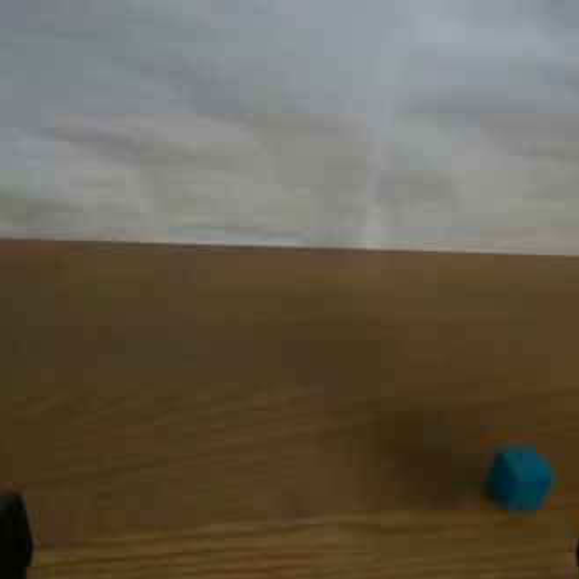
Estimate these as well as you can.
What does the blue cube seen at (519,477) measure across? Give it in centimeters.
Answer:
3.9 cm.
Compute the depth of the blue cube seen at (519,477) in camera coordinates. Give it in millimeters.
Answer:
343 mm.
